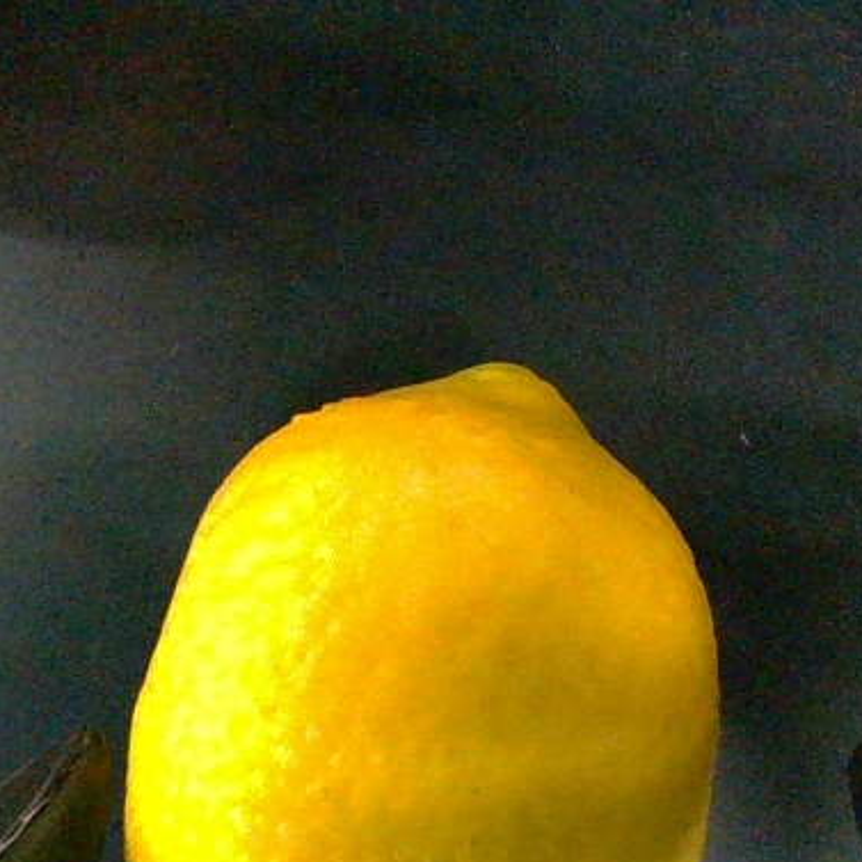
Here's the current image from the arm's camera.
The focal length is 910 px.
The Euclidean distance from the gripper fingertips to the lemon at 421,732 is 3.1 centimeters.
